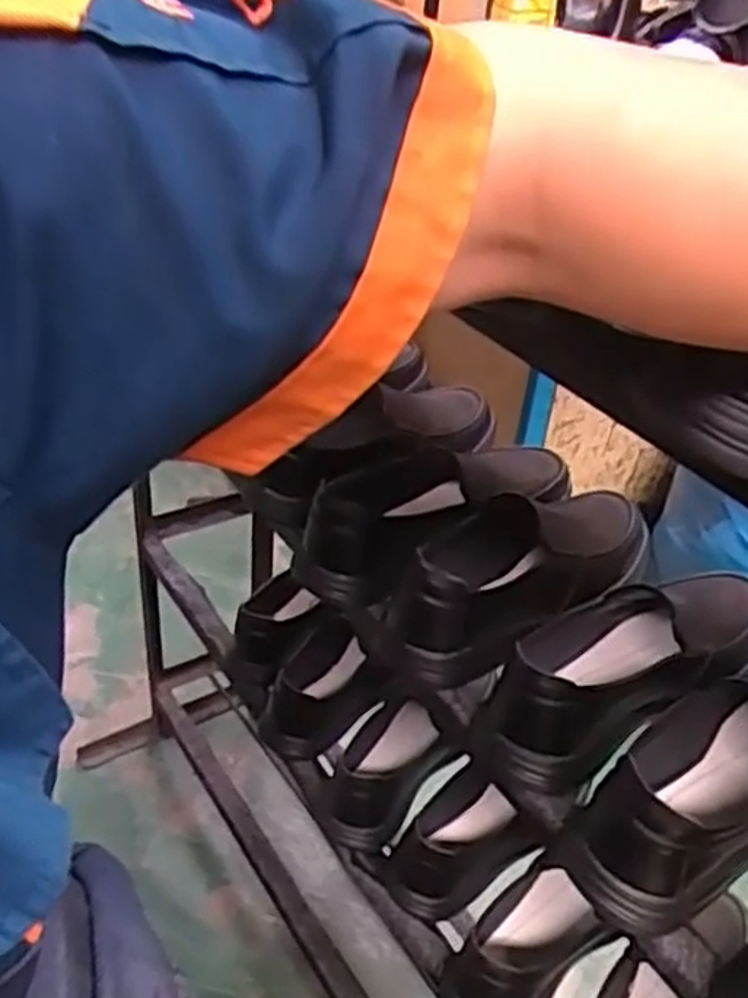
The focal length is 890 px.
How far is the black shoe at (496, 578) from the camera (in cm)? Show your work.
Edges: (389, 660), (625, 499)
Physical size parallel to the image plane ~ 22.6 cm
Size in pixels = sqrt((625 - 389)**2 + (660 - 499)**2) = 286 px
Depth = focal length * physical size / size in pixels = 890 * 22.6 / 286 = 70.3 cm
